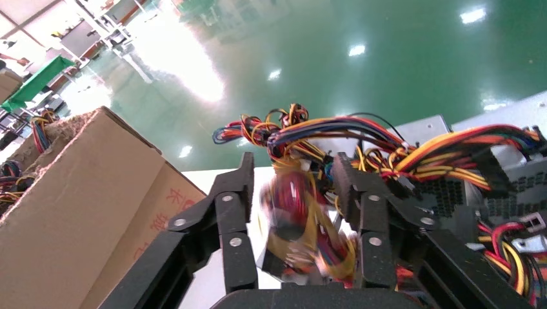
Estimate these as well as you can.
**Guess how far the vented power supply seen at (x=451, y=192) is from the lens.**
27.7 cm

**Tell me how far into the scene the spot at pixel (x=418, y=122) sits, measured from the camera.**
29.1 cm

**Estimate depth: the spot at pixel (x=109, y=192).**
40.6 cm

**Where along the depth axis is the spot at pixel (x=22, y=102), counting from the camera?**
413.2 cm

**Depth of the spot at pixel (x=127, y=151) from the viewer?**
43.4 cm

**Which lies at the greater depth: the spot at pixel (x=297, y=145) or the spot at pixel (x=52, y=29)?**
the spot at pixel (x=52, y=29)

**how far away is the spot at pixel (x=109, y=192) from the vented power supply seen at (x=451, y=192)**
43.4 cm

